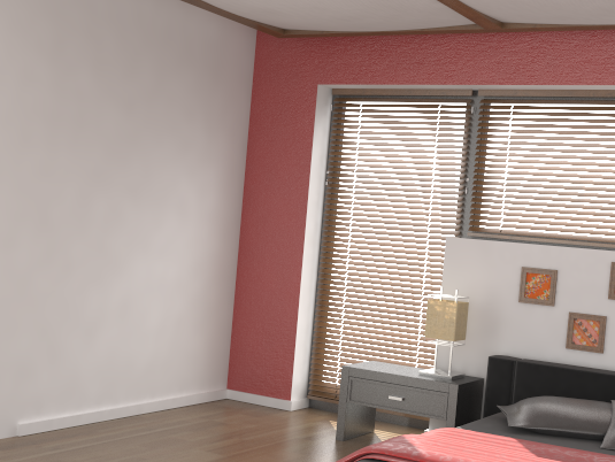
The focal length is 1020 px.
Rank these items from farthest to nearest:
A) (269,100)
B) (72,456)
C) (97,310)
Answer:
(269,100), (97,310), (72,456)

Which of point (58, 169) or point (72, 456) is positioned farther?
point (58, 169)

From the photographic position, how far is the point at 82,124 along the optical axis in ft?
17.7

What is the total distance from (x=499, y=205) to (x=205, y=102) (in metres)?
1.91

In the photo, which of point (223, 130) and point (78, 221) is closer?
point (78, 221)

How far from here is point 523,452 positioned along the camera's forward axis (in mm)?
4237

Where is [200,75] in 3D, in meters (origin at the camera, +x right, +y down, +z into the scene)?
(-0.66, -0.96, 6.28)

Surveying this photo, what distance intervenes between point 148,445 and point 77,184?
1425 mm

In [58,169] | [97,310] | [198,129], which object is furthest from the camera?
[198,129]

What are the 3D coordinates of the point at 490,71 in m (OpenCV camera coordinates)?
(1.06, -0.92, 5.97)

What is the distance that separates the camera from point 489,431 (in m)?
4.78

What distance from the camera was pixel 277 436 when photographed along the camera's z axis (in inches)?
225

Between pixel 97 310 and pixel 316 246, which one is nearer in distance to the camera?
pixel 97 310

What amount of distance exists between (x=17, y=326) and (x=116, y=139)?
1.20 m

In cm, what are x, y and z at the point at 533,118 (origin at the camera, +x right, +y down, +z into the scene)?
(132, -66, 602)

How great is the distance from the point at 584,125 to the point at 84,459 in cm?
331

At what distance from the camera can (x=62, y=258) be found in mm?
5340

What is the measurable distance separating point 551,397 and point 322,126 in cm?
246

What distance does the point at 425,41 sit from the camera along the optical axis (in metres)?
6.18

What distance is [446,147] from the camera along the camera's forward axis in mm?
6270

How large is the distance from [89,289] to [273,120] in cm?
183

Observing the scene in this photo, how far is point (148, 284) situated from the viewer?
19.6 ft

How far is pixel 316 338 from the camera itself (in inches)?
263
